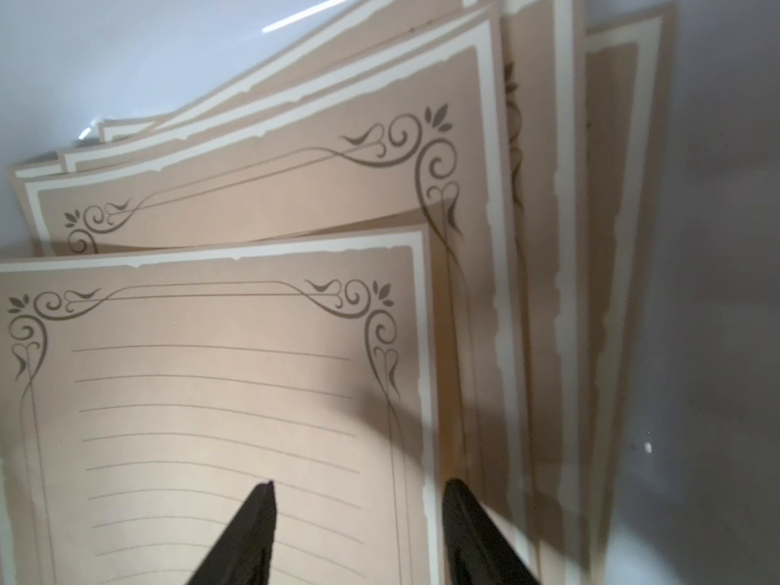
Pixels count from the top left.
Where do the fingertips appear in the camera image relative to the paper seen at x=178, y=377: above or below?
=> below
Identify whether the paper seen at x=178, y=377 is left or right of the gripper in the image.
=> left
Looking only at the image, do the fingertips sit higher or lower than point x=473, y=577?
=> higher
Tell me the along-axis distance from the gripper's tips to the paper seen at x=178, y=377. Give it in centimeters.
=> about 4.6cm
